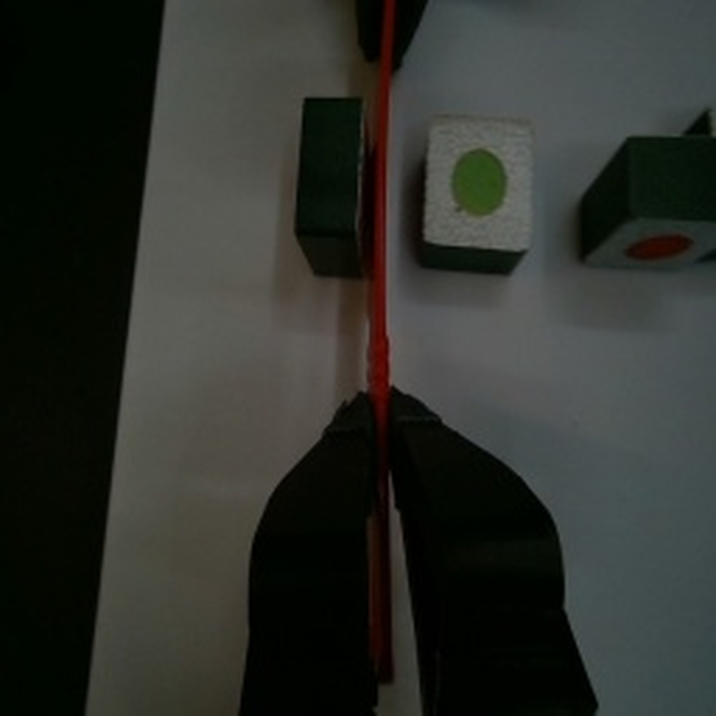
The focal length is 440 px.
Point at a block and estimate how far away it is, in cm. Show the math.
Location: (479, 172)
Endpoints: (427, 192), (530, 198)
Span in pixels = √((530 − 427)² + (198 − 192)²) = 103 px
Actual span ≈ 3.3 cm
Distance from the camera = focal length × actual span ÷ span in pixels = 440 × 3.3 ÷ 103 = 14.1 cm
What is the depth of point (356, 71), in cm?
17.9
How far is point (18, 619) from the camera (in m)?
0.165
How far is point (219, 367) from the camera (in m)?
0.170
